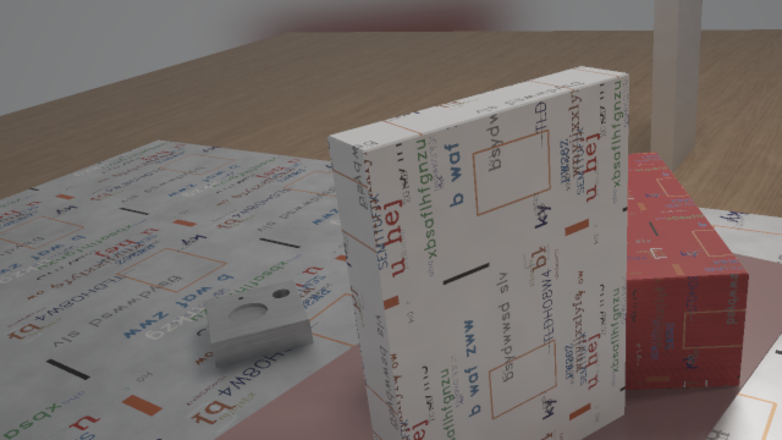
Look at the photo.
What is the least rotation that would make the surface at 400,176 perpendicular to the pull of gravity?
90 degrees
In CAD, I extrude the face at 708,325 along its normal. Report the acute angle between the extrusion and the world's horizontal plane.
0 degrees
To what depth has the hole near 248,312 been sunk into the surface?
0.3 cm
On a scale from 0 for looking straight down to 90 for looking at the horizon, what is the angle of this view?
67 degrees
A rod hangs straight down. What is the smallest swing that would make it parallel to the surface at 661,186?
90 degrees
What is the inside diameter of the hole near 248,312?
2.9 cm
